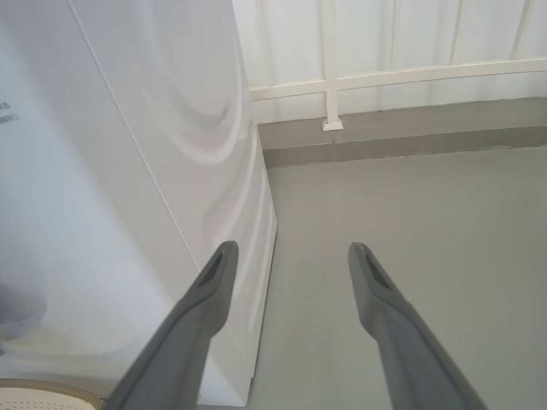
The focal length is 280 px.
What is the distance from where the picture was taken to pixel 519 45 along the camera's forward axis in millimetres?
833

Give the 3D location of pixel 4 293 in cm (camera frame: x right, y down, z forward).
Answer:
(-28.7, 9.4, 29.8)

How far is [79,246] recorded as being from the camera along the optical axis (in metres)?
0.202

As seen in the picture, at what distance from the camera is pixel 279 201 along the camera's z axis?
2.695ft

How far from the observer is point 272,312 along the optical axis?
21.20 inches

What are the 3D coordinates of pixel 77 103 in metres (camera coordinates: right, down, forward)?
(-0.106, -0.055, 0.161)

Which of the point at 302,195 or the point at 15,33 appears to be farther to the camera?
the point at 302,195

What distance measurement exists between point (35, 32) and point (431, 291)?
0.596 m

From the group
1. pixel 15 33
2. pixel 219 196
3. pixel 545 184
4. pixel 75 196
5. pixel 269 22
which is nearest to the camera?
pixel 15 33

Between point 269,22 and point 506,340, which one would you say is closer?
point 506,340

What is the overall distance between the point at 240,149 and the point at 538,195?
2.334 ft

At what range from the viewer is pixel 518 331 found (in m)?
0.411

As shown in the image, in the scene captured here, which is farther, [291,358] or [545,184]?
[545,184]

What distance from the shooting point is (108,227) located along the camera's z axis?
18.5cm

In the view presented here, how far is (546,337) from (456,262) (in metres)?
0.183

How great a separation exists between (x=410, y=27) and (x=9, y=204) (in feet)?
3.404

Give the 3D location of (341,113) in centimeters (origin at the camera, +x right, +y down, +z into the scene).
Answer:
(25.5, -34.3, 107.9)

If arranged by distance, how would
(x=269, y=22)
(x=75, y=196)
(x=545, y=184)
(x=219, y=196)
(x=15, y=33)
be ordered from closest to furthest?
(x=15, y=33) → (x=75, y=196) → (x=219, y=196) → (x=545, y=184) → (x=269, y=22)

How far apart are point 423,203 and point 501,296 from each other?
288 mm

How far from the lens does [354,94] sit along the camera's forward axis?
102.6 centimetres

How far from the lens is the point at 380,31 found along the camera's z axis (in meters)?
0.881

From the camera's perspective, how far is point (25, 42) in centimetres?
13.4

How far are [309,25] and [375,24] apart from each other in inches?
7.81
